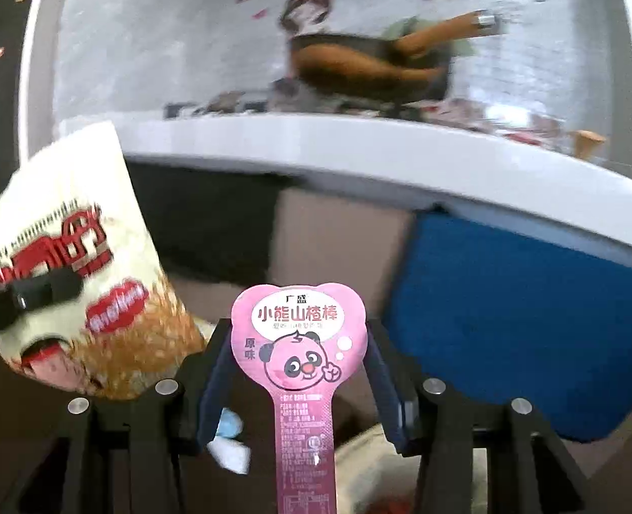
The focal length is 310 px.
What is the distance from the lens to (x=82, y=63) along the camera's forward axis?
592mm

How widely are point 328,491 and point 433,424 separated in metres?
0.043

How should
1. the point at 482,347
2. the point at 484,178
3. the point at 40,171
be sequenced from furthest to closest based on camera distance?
the point at 482,347 → the point at 484,178 → the point at 40,171

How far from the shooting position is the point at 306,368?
99 millimetres

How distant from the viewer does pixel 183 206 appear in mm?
419

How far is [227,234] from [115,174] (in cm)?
25.1

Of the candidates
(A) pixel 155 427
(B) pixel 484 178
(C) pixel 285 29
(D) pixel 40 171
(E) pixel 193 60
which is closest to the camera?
(A) pixel 155 427

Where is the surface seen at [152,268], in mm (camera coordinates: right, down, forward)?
(-95, 7, 163)

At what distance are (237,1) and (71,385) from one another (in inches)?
49.89

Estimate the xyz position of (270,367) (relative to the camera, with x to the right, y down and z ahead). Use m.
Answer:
(-0.015, 0.037, 0.099)

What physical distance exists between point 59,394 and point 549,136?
1.111 m

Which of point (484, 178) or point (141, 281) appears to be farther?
point (484, 178)

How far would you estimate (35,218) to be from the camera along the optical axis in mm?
108

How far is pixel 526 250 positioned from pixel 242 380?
390 mm

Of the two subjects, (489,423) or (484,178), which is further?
(484,178)

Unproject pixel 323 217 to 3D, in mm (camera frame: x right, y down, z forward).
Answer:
(9, -43, 332)

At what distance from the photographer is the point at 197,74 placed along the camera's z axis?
98.9 centimetres

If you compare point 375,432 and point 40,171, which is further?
point 375,432

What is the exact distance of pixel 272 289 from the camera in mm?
114

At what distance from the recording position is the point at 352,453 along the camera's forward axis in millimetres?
283

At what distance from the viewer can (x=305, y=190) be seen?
33.9cm

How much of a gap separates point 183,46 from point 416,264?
1.146 meters

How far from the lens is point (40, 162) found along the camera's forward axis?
0.109m
